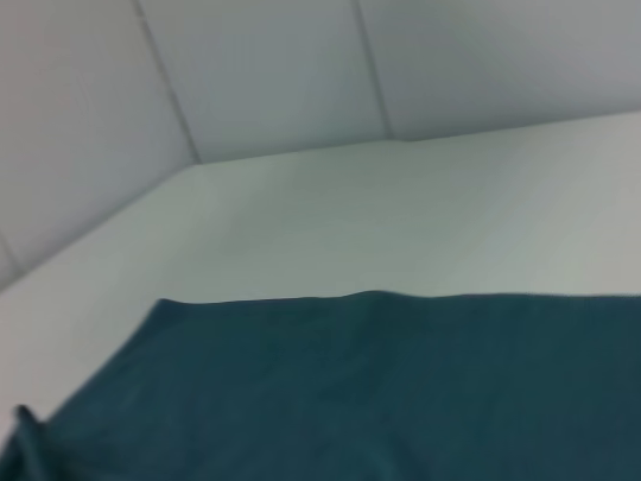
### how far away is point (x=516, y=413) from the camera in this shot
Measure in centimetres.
43.4 centimetres

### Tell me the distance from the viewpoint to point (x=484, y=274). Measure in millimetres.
597 millimetres

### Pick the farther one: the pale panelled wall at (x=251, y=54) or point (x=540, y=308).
the pale panelled wall at (x=251, y=54)

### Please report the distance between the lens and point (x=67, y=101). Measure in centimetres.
103.5 centimetres

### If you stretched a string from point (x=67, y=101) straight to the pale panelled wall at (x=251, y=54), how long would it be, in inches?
10.8 inches

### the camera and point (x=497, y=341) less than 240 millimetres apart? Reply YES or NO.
NO

